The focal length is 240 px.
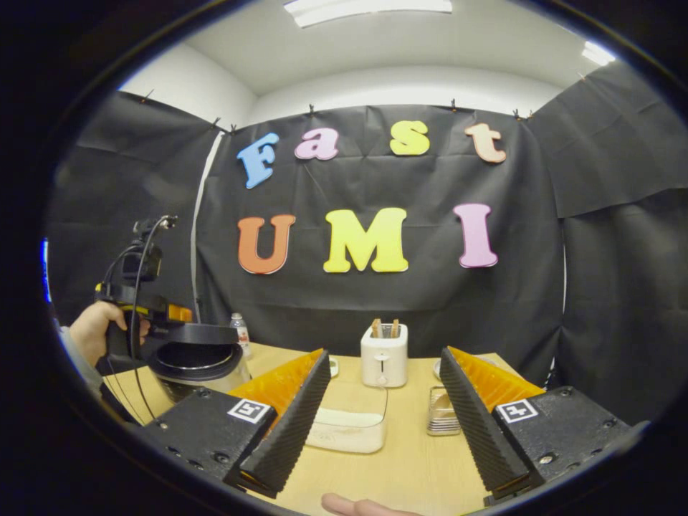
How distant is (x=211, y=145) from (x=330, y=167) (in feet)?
2.402

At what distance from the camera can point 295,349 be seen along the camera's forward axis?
37.58 inches

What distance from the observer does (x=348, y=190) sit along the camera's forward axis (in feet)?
3.304

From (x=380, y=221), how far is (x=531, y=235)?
684 mm

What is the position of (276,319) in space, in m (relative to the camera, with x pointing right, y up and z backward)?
(-0.316, -0.309, -0.981)

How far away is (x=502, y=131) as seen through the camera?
835 mm

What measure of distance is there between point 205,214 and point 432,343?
1.236m

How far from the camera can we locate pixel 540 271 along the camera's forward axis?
0.709 metres

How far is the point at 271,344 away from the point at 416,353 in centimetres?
65.0

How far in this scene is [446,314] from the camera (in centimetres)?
82.5

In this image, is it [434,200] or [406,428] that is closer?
[406,428]

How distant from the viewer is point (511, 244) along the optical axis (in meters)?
0.772

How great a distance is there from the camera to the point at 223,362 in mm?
377

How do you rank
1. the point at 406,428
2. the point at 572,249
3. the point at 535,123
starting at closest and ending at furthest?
the point at 406,428, the point at 572,249, the point at 535,123

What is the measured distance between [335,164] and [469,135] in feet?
2.346

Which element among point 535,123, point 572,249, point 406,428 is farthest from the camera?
point 535,123

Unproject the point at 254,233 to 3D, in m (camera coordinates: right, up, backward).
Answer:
(-0.419, 0.126, -1.009)

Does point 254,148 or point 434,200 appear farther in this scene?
point 254,148

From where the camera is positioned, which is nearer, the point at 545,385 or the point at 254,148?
the point at 545,385

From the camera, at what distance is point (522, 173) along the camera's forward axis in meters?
0.783

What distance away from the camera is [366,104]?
106.0 centimetres

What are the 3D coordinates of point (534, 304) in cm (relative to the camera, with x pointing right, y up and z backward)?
(79.2, -22.7, -70.3)

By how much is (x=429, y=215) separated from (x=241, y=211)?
0.876 meters
